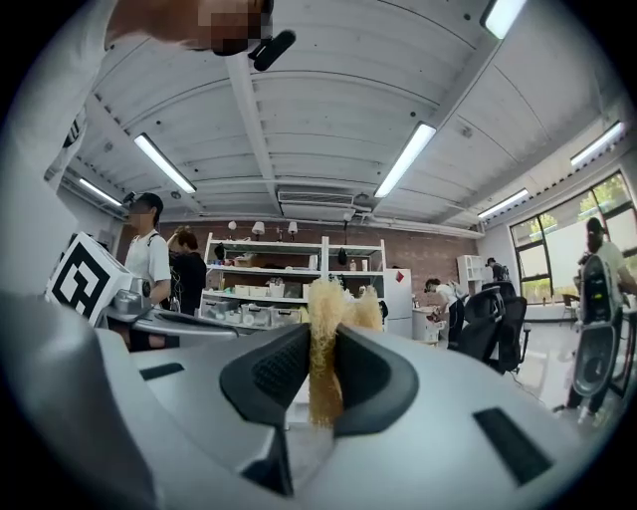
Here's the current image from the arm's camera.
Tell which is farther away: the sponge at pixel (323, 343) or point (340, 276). point (340, 276)
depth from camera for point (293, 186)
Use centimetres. 245.7 cm
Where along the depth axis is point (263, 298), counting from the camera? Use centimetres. 205.1 cm
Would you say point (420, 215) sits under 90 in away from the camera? no
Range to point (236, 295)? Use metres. 2.023 m
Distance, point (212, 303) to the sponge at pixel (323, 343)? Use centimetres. 261.5 cm
